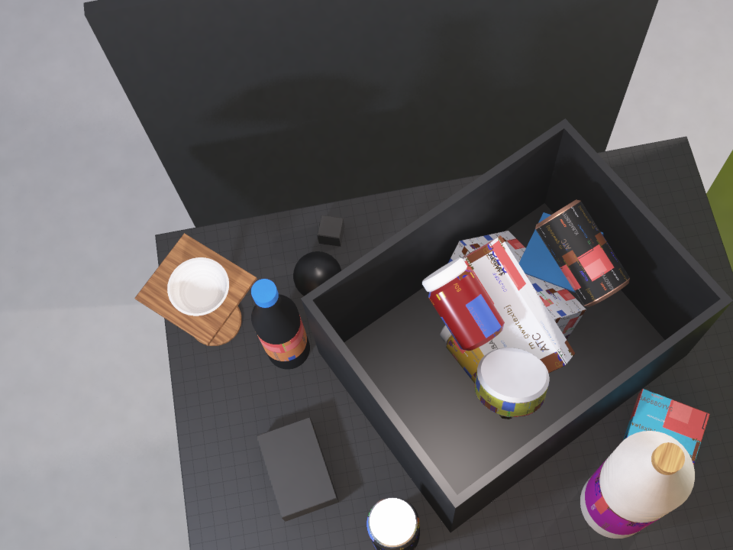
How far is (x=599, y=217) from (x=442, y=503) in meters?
0.428

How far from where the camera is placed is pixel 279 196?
1.901 meters

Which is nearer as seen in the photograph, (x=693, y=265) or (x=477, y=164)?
(x=693, y=265)

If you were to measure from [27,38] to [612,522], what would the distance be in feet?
6.810

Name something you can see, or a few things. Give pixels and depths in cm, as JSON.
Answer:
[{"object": "jar", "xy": [463, 305], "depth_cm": 117.4}, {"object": "ball", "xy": [314, 271], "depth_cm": 136.1}]

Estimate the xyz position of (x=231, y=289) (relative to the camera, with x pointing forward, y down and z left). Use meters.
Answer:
(1.284, 0.019, 0.172)

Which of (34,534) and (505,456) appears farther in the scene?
(34,534)

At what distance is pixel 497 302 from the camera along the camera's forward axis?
1217 millimetres

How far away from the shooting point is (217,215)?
6.327 feet

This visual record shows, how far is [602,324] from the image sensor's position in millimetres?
1379

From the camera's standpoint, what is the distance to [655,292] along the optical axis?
4.272ft

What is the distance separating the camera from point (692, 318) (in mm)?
1250

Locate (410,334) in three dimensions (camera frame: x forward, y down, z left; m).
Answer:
(1.389, 0.082, -0.061)

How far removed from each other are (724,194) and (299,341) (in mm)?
784

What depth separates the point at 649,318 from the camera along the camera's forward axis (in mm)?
1369

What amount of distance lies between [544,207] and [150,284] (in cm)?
56.6

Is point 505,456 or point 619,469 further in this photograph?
point 505,456

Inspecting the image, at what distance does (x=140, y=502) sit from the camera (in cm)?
217.9
